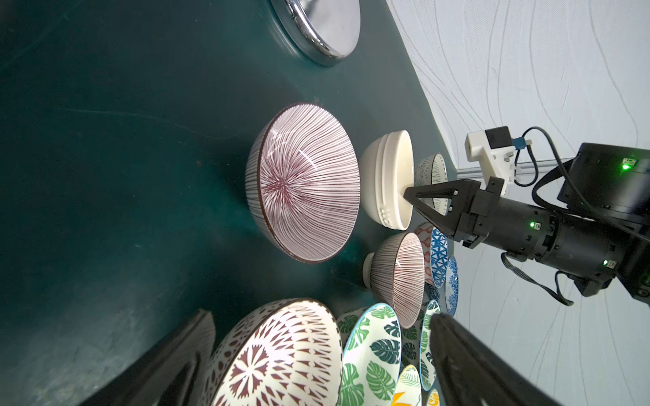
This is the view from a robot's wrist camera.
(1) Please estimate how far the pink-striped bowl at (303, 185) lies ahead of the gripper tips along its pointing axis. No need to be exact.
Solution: 5 inches
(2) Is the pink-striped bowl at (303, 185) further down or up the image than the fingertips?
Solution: up
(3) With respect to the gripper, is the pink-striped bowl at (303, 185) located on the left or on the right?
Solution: left
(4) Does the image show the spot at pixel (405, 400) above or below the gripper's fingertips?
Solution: below
